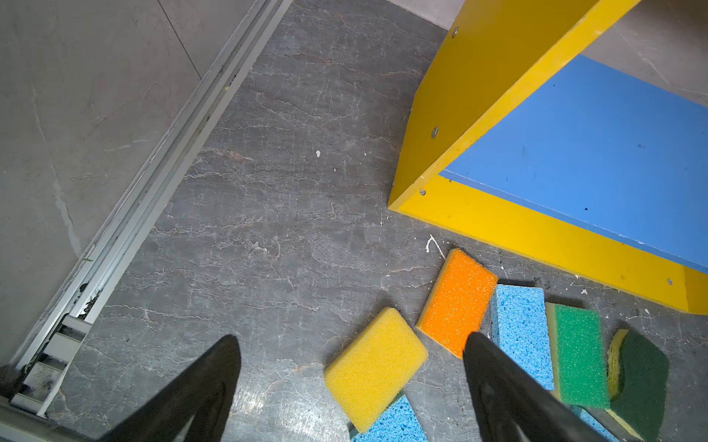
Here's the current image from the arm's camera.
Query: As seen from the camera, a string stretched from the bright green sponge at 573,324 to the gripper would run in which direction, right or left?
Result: left
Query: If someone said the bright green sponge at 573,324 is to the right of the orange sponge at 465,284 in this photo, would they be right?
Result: yes
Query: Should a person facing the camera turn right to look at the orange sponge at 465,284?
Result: no
